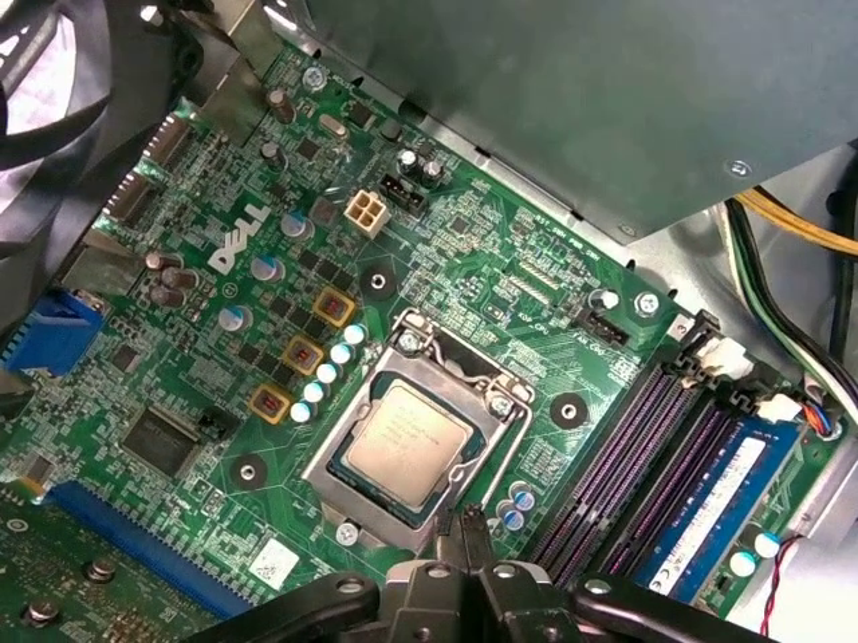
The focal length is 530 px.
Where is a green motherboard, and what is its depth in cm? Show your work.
Position in the image: (204, 365)
Edge pixels: (197, 565), (466, 162)
Apparent size = sqrt((466 - 197)^2 + (565 - 162)^2) = 485 px
True size ≈ 16.2 cm
Distance = focal length * true size / apparent size = 530 * 16.2 / 485 = 17.7 cm
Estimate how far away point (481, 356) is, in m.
0.174
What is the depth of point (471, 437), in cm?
17.0
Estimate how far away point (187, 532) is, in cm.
17.4
